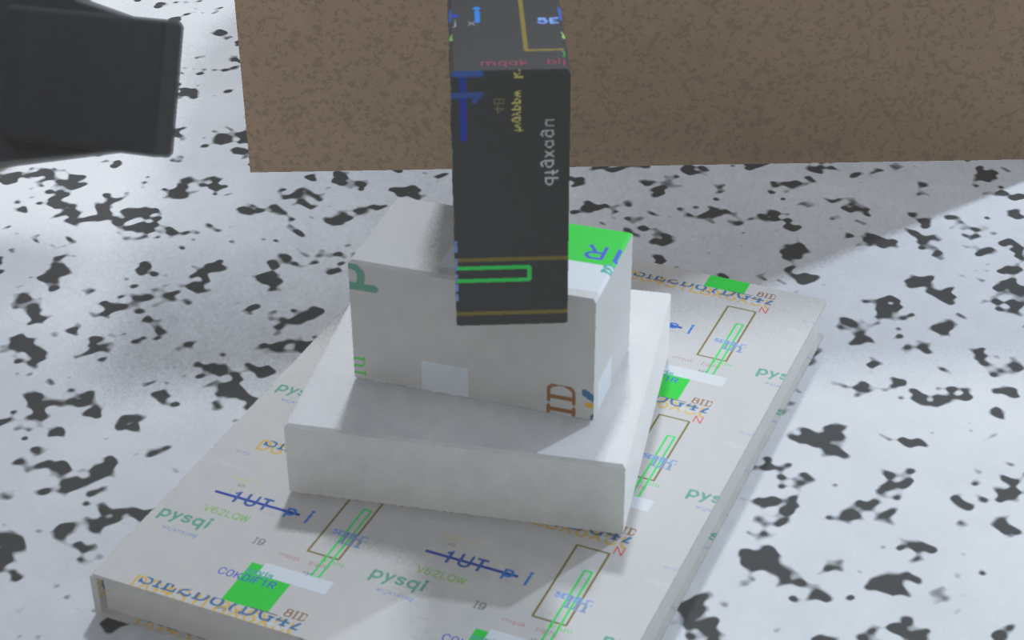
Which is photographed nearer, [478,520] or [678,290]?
[478,520]

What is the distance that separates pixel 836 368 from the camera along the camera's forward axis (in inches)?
21.92

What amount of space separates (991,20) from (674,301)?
0.557ft

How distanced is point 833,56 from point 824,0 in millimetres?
22

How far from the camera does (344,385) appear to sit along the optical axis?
488 mm

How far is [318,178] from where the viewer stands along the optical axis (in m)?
0.659

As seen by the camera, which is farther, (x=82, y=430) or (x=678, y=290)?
(x=678, y=290)

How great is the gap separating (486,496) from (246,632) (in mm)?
69

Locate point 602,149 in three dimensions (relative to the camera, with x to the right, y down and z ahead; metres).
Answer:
(0.032, -0.061, 0.662)

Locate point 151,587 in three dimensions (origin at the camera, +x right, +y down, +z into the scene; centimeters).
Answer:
(-8.8, 6.6, 45.4)

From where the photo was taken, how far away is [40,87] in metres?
0.287

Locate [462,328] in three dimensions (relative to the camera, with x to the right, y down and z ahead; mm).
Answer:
(-12, 2, 470)

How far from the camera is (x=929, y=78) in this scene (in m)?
0.651

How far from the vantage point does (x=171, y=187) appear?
654 millimetres

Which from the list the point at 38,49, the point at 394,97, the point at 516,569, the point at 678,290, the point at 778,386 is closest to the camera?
the point at 38,49

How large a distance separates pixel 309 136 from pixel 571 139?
0.093 metres

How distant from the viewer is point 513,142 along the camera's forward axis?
1.367 ft

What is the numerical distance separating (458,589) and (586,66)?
24.9 cm

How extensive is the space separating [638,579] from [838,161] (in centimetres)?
25.9

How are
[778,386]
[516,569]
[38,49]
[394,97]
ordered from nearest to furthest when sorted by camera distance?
[38,49] → [516,569] → [778,386] → [394,97]

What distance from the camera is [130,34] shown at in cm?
28.1

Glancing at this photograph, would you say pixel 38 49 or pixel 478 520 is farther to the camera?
pixel 478 520

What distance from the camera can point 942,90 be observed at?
65.3 cm
